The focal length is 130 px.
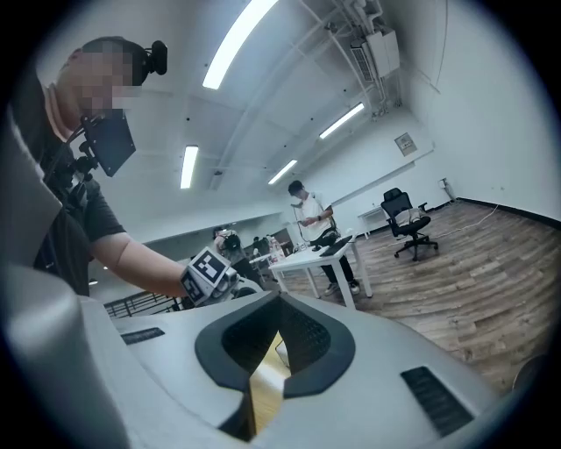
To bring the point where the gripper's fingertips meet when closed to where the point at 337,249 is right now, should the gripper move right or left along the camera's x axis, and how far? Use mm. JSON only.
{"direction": "right", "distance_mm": 495}

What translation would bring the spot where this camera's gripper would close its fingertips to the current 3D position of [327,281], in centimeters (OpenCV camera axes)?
(92.5, 106.5, 214.1)

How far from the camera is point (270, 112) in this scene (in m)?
2.493

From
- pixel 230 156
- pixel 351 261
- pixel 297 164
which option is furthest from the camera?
pixel 297 164

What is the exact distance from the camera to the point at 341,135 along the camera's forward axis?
3.633 metres

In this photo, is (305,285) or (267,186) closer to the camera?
(305,285)

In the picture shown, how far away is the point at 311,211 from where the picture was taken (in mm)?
1760

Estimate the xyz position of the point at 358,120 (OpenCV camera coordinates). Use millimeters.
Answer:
(2402, -3016, 3047)

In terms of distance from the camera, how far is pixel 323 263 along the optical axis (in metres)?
1.052

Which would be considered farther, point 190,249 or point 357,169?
point 190,249

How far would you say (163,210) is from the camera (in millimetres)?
3325

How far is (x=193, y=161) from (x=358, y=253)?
2.995 metres

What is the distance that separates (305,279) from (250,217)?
3.139 m

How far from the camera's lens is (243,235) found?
667.7cm

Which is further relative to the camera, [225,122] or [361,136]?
[361,136]

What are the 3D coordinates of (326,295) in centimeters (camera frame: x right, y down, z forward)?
(74.4, 112.3, 180.9)

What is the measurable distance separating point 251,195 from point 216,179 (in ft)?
5.505

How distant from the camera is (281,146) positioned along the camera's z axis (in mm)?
3813

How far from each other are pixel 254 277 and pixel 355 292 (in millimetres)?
1826

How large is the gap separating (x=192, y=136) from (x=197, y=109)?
68.7 cm

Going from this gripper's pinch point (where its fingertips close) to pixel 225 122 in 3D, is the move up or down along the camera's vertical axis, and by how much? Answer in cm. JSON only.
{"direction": "up", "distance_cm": 225.8}

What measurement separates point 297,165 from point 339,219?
255.6 centimetres

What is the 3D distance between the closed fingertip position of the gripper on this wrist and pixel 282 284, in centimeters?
162.4

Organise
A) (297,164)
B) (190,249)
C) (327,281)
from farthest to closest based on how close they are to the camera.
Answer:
(190,249)
(297,164)
(327,281)

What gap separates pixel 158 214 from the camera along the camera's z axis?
126.27 inches

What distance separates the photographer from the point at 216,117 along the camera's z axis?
2.222 m

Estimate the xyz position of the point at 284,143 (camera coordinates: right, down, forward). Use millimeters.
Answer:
(206, -2373, 3697)
